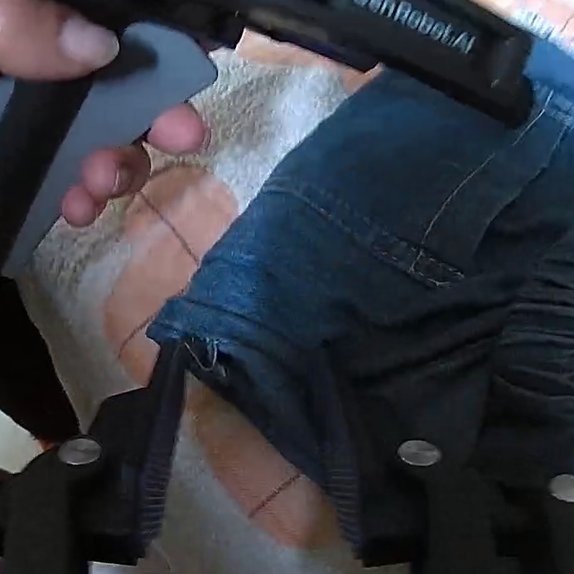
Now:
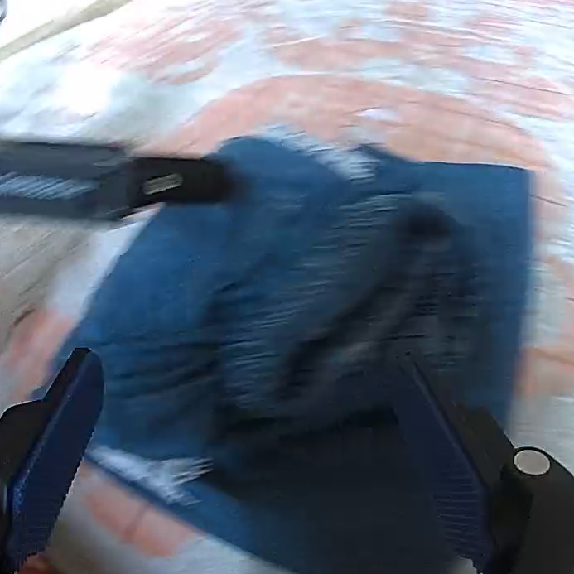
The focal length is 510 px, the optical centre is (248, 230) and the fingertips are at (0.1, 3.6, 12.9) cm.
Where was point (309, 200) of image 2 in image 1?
out of view
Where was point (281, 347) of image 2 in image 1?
out of view
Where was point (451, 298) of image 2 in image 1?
out of view
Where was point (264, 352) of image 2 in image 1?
out of view
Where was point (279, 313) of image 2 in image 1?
out of view
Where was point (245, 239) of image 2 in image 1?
[523, 148]
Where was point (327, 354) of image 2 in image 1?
out of view
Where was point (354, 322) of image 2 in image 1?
out of view
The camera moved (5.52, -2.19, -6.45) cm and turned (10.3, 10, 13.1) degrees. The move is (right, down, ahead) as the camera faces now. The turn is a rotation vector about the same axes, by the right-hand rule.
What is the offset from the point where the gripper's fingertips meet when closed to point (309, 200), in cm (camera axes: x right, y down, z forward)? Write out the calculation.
Match in image 1: out of view, so can't triangulate
Estimated depth ≈ 22.6 cm
Right of the camera = (x - centre x) · depth / focal length = (309 - 248) · 22.6 / 510 = 2.7 cm
Down from the camera = (y - centre y) · depth / focal length = (200 - 230) · 22.6 / 510 = -1.3 cm
From the fingertips = (right, down, depth) - fingertips = (2.7, -1.3, 22.6) - (0.1, 3.6, 12.9) = (2.6, -4.9, 9.7) cm
If I closed now, would that point be between the fingertips? no
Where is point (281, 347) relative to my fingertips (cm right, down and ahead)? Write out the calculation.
Match in image 1: out of view, so can't triangulate
Estimated depth ≈ 16.2 cm
Right of the camera = (x - centre x) · depth / focal length = (281 - 248) · 16.2 / 510 = 1.0 cm
Down from the camera = (y - centre y) · depth / focal length = (347 - 230) · 16.2 / 510 = 3.7 cm
From the fingertips = (right, down, depth) - fingertips = (1.0, 3.7, 16.2) - (0.1, 3.6, 12.9) = (0.9, 0.1, 3.3) cm
If I closed now, would that point be between the fingertips? no
